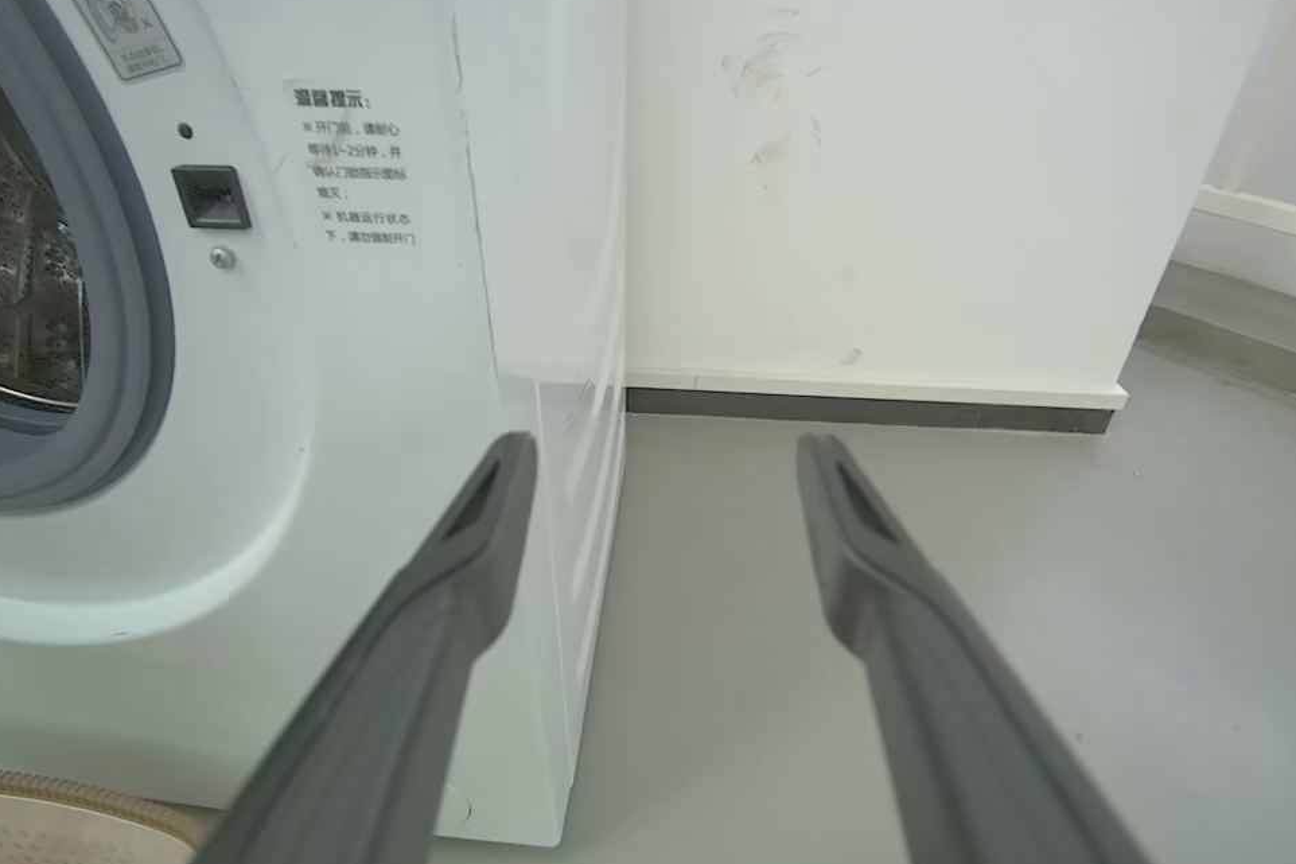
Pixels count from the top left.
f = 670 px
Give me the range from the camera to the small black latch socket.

23.1 cm

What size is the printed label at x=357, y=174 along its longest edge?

5.2 cm

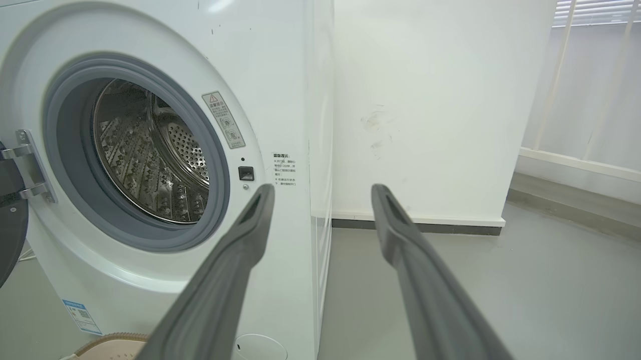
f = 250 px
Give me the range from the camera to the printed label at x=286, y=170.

34.4 cm

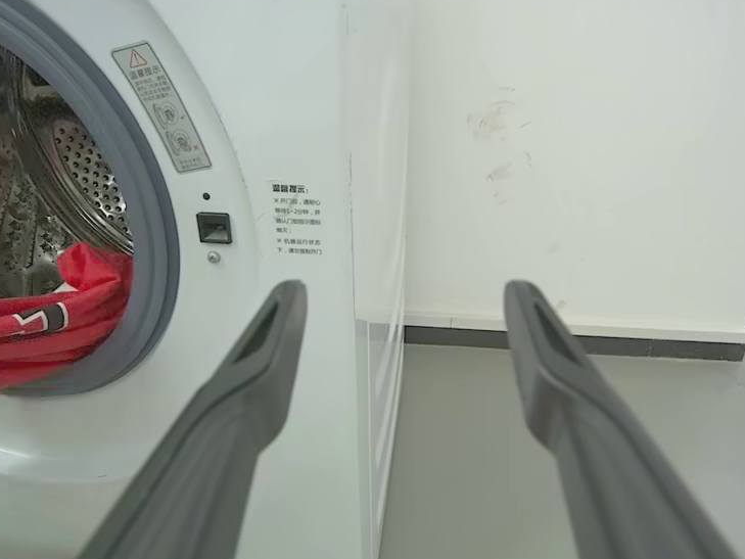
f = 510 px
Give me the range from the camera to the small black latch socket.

34.9 cm

